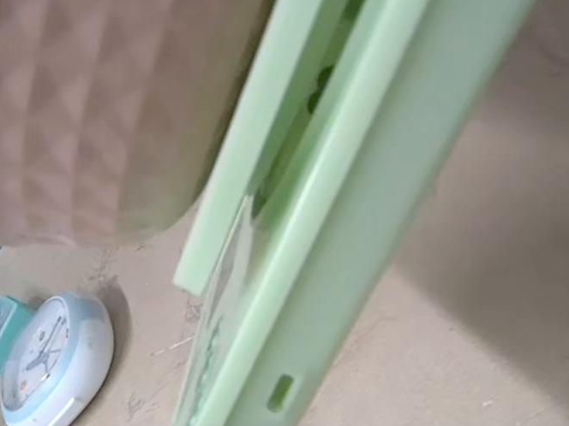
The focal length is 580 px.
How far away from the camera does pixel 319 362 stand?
109 mm

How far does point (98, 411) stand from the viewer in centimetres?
38.5

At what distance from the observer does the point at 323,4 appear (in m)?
0.087

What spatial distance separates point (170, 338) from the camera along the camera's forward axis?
0.379 meters

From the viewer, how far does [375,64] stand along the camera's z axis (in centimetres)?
8.5

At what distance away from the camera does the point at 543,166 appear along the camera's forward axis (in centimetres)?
28.1

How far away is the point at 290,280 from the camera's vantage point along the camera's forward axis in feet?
0.327

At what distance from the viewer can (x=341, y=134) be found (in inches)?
3.53

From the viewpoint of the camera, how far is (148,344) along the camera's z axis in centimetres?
38.9

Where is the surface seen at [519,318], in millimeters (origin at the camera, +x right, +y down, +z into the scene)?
(96, 42, 247)
